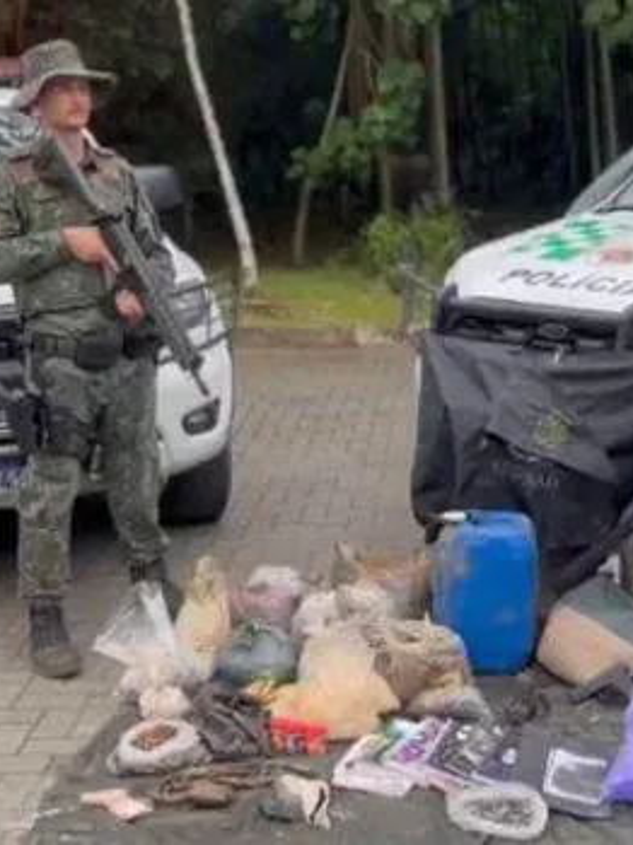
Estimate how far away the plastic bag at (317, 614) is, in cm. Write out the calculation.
Edges: (291, 625), (337, 597)
Physical size: about 16.8 cm
Size in pixels = sqrt((337 - 291)^2 + (625 - 597)^2) = 54 px
Focal length: about 1900 px
Distance = focal length * physical size / size in pixels = 1900 * 16.8 / 54 = 591.1 cm
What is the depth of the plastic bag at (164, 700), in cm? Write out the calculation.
Edges: (136, 703), (191, 701)
Physical size: about 15.5 cm
Size in pixels = sqrt((191 - 136)^2 + (703 - 701)^2) = 55 px
Distance = focal length * physical size / size in pixels = 1900 * 15.5 / 55 = 535.5 cm
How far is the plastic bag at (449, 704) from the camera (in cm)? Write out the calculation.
Edges: (404, 708), (495, 717)
Physical size: about 25.6 cm
Size in pixels = sqrt((495 - 404)^2 + (717 - 708)^2) = 91 px
Distance = focal length * physical size / size in pixels = 1900 * 25.6 / 91 = 534.5 cm
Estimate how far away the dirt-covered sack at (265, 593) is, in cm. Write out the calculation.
Edges: (231, 592), (306, 591)
Physical size: about 23.9 cm
Size in pixels = sqrt((306 - 231)^2 + (592 - 591)^2) = 75 px
Distance = focal length * physical size / size in pixels = 1900 * 23.9 / 75 = 605.5 cm
